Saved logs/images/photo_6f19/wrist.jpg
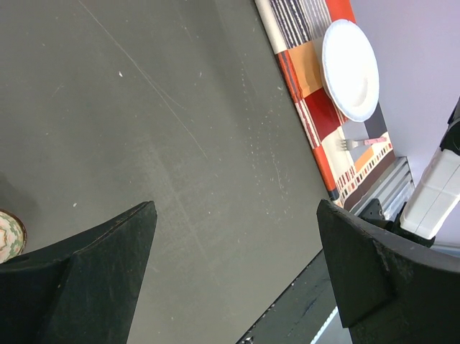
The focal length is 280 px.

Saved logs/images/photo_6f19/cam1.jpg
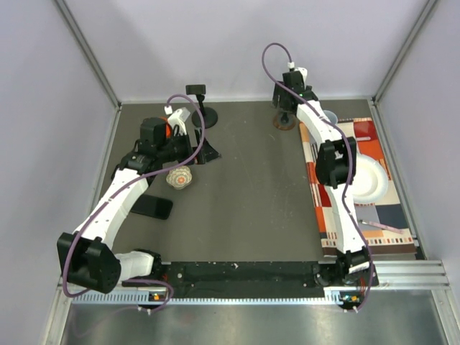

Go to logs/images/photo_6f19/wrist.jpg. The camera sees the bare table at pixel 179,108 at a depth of 0.377 m.
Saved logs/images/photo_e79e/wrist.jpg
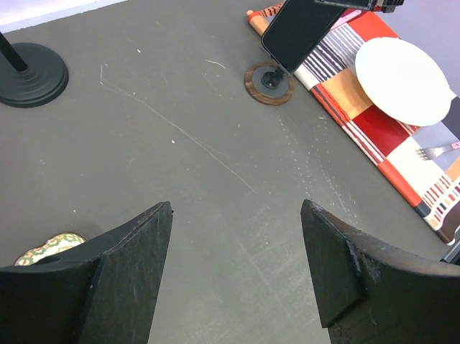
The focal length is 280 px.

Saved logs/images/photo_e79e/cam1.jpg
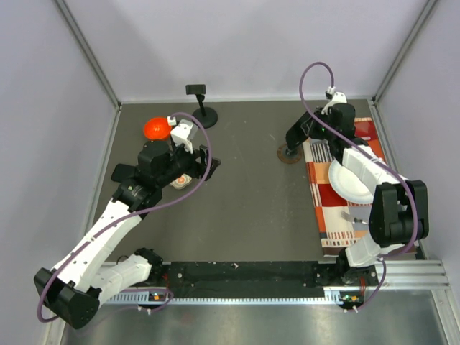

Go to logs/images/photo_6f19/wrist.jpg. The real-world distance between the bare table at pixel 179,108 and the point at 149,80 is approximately 0.052 m.
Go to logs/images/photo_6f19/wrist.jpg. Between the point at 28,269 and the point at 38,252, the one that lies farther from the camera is the point at 38,252.
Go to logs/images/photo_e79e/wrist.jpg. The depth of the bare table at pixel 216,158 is 0.444 m.
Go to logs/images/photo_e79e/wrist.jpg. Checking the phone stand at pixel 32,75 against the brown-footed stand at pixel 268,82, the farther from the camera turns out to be the brown-footed stand.
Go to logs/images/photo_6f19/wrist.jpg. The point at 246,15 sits 0.460 m from the camera.
